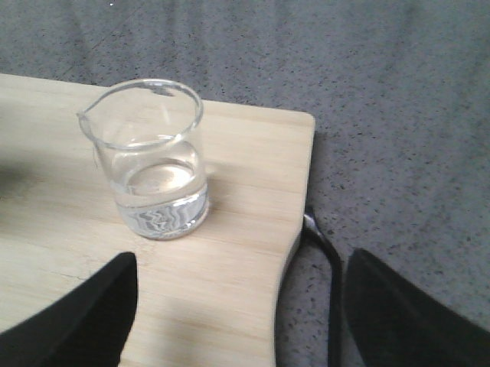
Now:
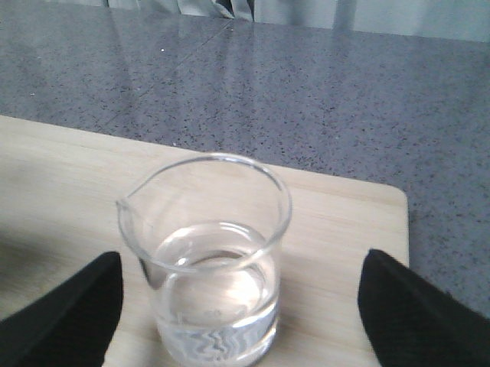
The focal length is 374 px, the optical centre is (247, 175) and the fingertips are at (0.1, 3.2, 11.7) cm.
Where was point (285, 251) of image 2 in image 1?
[218, 162]
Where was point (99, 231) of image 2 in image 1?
[66, 156]
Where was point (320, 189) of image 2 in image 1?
[248, 117]
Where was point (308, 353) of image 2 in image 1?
[230, 222]
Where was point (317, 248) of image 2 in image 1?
[243, 159]
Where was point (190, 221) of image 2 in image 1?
[135, 135]
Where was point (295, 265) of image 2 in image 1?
[225, 171]
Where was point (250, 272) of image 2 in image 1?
[184, 167]
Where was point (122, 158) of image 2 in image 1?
[81, 100]
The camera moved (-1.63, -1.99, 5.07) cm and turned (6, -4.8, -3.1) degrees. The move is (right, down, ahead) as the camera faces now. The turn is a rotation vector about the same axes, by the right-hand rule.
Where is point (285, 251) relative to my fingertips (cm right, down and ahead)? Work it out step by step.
Same point in image 1: (218, 162)
Lens distortion: small
Without the rotation = (218, 162) rotated by (-6, 4.8, 3.1) degrees = (249, 200)
Shift in y = 200 − 251 = -51 px
Pixels from centre = 200 − 175 = 25 px
Depth = (focal length × move down − pixels from centre × move ahead) / shift = (374 × (-1.99) − 25 × 5.07) / (-51) = (-744.26 − 126.75) / (-51) = -871.01 / (-51) = 17.1 cm
Right of the camera = (x − centre x) × depth / focal length = (285 − 247) × 17.1 / 374 = 1.7 cm
Down from the camera = (y − centre y) × depth / focal length = (251 − 175) × 17.1 / 374 = 3.5 cm
Offset = (right, down, depth) − fingertips = (1.7, 3.5, 17.1) − (0.1, 3.2, 11.7) = (1.6, 0.3, 5.4) cm
Would closing now pinch that exact spot? no
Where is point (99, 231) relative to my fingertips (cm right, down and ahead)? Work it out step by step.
Same point in image 1: (66, 156)
Lens distortion: small
Without the rotation = (66, 156) rotated by (-6, 4.8, 3.1) degrees = (104, 187)
Shift in y = 187 − 231 = -44 px
Pixels from centre = 187 − 175 = 12 px
Depth = (focal length × move down − pixels from centre × move ahead) / shift = (374 × (-1.99) − 12 × 5.07) / (-44) = (-744.26 − 60.84) / (-44) = -805.1 / (-44) = 18.3 cm
Right of the camera = (x − centre x) × depth / focal length = (99 − 247) × 18.3 / 374 = -7.2 cm
Down from the camera = (y − centre y) × depth / focal length = (231 − 175) × 18.3 / 374 = 2.7 cm
Offset = (right, down, depth) − fingertips = (-7.2, 2.7, 18.3) − (0.1, 3.2, 11.7) = (-7.3, -0.5, 6.6) cm
Would closing now pinch that exact spot? no
